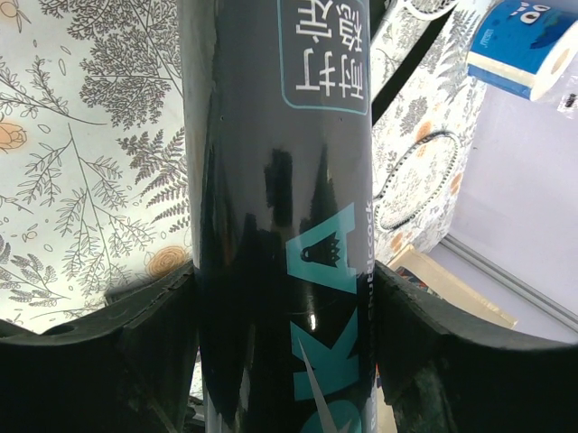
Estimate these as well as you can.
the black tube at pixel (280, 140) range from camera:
9.6 centimetres
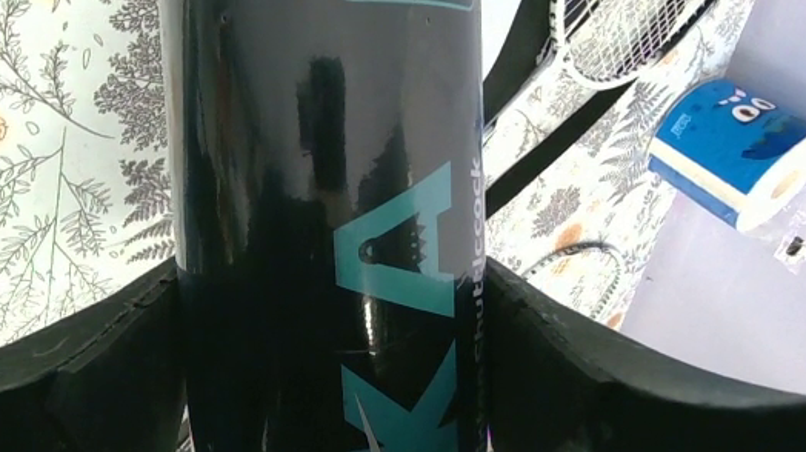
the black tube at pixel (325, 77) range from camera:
9.6 centimetres
